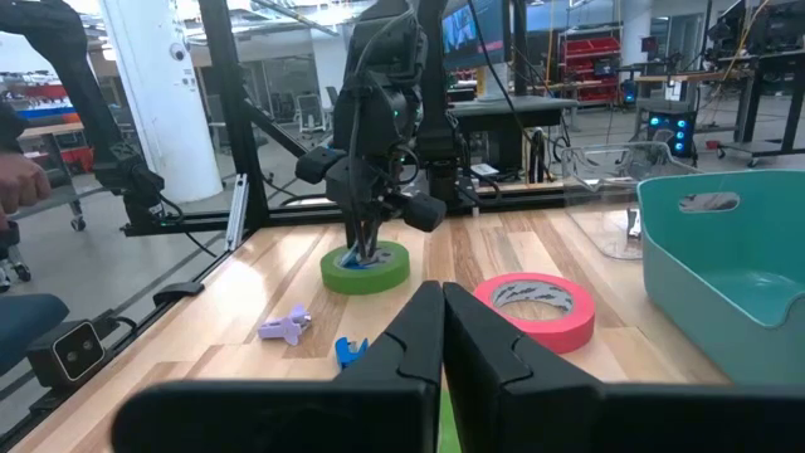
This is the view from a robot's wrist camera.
- From the viewpoint of someone looking back toward the camera, is the pink-red roll near <562, 334> on their right or left?
1: left
2: right
- 1
- Suppose a gust pushed the pink-red roll near <562, 334> rightward in the camera's view. Would that bring it nearer to the green tape roll near <384, 274> side to side?
1: yes
2: no
- 2
